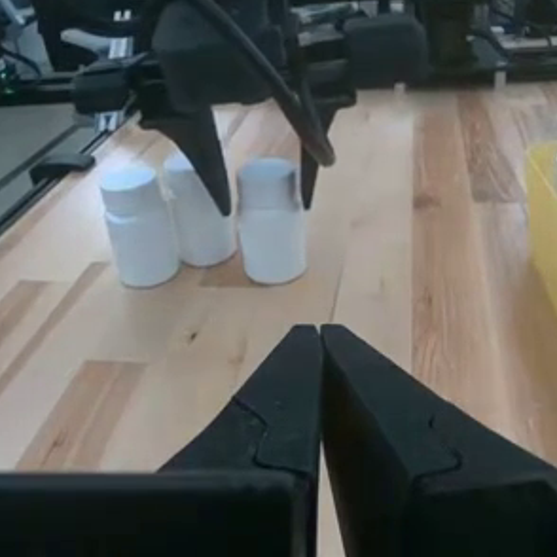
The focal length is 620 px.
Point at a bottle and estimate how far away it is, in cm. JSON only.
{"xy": [271, 222], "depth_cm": 36.4}
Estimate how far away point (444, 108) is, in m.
0.63
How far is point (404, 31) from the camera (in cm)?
29.5
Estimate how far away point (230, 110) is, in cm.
69.7
